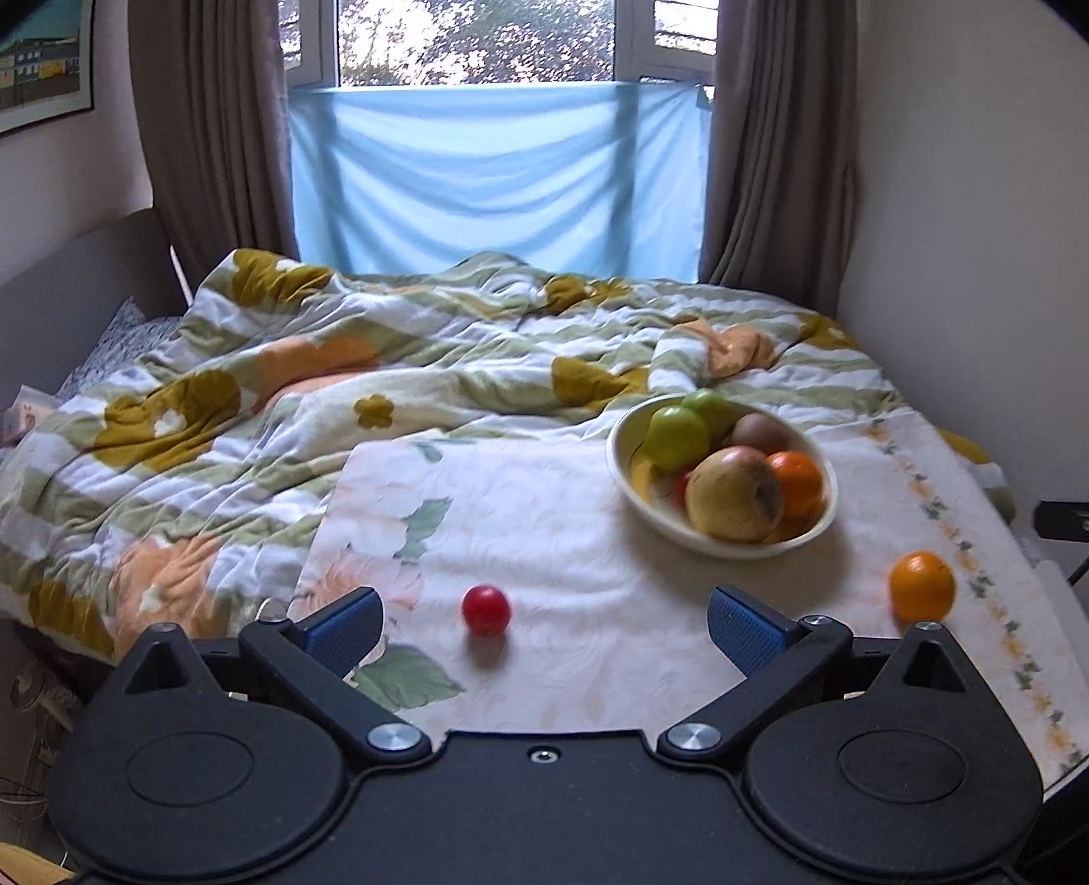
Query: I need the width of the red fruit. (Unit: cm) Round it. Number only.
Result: 3
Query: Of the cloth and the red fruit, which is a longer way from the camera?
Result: cloth
